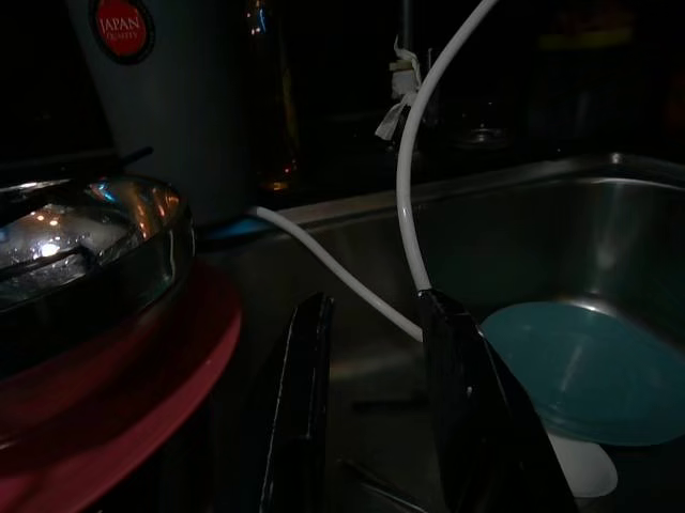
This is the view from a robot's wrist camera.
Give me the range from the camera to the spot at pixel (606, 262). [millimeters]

536 mm.

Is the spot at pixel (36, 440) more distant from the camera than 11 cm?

Yes.

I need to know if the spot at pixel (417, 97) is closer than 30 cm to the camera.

No.

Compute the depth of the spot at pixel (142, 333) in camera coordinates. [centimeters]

17.4 cm.

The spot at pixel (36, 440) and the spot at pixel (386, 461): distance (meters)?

0.324 m.

